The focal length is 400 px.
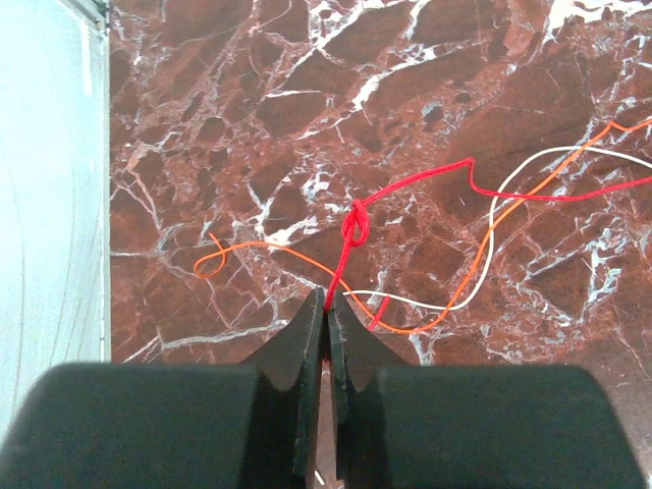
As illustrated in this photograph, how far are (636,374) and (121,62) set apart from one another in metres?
0.584

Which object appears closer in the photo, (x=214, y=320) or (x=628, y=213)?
(x=628, y=213)

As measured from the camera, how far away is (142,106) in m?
0.449

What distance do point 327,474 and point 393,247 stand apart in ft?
0.576

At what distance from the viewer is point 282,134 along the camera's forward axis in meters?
0.375

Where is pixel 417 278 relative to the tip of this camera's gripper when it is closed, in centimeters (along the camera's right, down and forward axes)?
(7.4, 0.7, 15.2)

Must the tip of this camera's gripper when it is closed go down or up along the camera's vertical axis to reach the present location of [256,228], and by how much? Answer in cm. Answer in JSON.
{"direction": "up", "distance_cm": 3.3}

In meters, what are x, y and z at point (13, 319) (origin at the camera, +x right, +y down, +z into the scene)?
(-0.285, 0.067, 0.358)

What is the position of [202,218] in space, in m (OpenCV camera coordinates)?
(-0.120, -0.026, 0.382)

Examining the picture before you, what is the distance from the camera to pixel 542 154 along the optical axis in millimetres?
294

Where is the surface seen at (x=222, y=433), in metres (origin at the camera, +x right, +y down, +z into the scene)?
(-0.008, 0.014, 0.031)

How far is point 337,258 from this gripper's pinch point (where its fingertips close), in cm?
17.7

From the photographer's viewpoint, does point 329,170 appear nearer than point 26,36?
Yes

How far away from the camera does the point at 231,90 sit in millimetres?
410

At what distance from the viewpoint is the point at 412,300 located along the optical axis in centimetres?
29.8

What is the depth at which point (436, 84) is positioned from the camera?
0.337m

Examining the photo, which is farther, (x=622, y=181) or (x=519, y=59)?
(x=519, y=59)

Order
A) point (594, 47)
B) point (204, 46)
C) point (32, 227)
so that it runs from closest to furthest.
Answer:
point (594, 47) → point (32, 227) → point (204, 46)

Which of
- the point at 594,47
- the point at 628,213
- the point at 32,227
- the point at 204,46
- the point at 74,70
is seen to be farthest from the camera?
the point at 74,70

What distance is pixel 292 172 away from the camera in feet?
1.185

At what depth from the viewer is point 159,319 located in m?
0.369

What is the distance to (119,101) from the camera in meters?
0.464

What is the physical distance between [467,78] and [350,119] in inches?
4.01

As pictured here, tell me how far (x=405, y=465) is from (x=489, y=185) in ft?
0.992

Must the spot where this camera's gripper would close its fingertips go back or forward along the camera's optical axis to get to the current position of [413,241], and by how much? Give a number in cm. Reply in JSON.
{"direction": "forward", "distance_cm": 16.0}

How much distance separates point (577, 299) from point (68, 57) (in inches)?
24.50

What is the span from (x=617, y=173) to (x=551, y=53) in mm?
111
